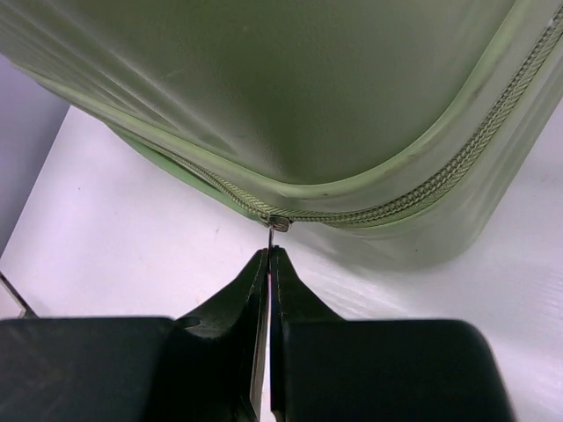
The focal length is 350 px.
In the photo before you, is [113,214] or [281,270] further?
[113,214]

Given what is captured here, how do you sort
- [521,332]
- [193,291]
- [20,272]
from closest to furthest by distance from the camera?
[521,332] < [193,291] < [20,272]

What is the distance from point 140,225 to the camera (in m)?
0.381

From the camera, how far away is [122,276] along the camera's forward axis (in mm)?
373

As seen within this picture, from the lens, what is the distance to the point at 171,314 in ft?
1.040

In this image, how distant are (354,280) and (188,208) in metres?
0.187

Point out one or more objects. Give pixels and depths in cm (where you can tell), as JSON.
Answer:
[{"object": "zip", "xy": [458, 170]}, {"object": "slider", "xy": [279, 222], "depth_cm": 13.6}]

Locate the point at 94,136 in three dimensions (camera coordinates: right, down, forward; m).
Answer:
(-0.276, -0.112, 0.504)

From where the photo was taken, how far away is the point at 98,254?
41.1 centimetres

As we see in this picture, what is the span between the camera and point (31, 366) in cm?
3.1

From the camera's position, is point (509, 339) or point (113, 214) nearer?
point (509, 339)

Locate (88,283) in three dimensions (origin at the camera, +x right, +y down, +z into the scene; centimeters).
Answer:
(-22.9, 8.2, 40.6)

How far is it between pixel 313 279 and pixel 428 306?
7.9 cm

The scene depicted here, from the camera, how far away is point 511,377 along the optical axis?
17.3cm

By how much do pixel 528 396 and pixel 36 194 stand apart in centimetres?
67.1

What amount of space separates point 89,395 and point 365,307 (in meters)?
0.211

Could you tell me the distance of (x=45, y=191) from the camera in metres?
0.550

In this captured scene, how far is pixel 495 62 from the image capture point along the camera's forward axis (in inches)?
3.62
